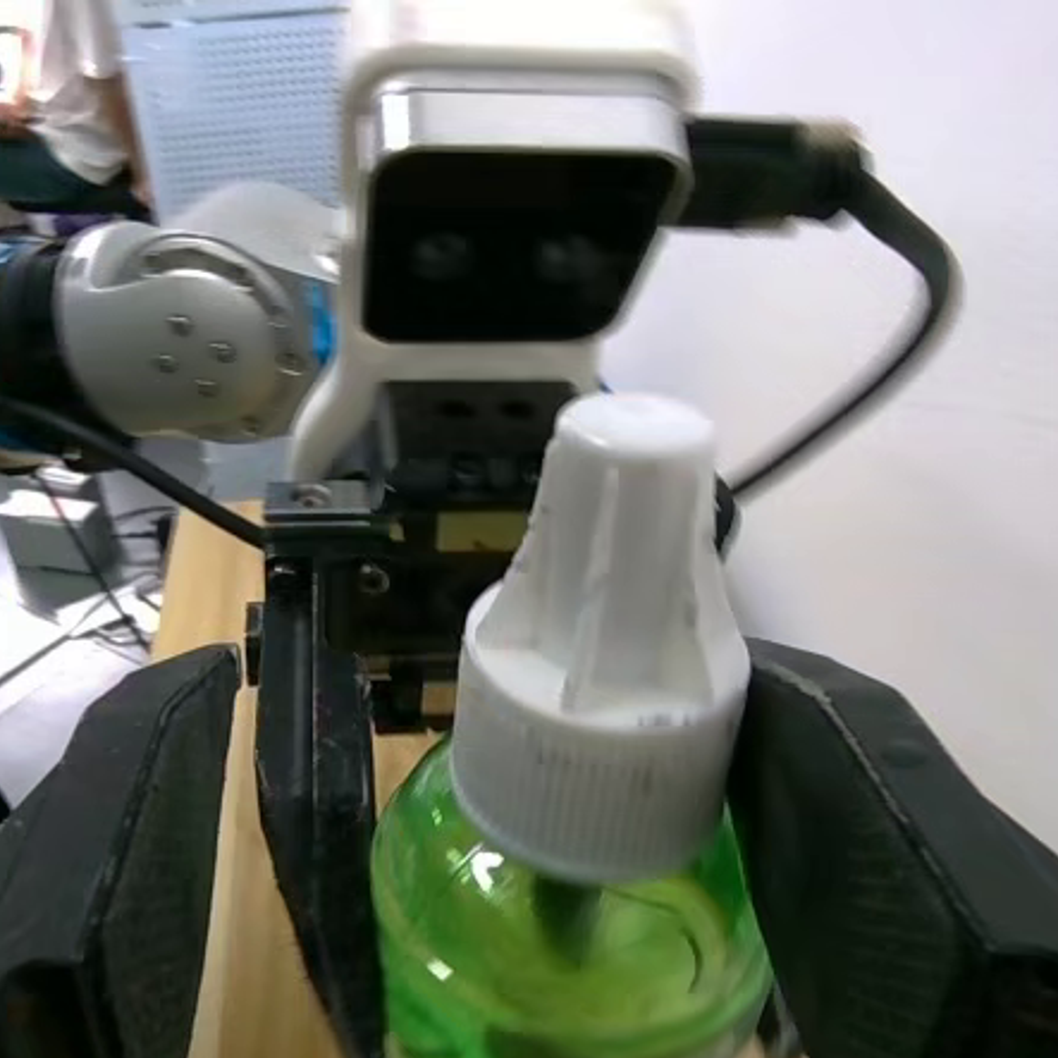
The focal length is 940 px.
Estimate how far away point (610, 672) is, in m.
0.081
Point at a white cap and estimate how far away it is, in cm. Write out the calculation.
Position in the image: (605, 669)
Endpoints: (562, 878), (657, 400)
Span in the image = √((657 − 562)² + (878 − 400)²) = 487 px
True span ≈ 4.5 cm
Depth = focal length × true span / span in the image = 940 × 4.5 / 487 = 8.7 cm
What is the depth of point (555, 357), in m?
0.154
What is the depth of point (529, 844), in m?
0.089
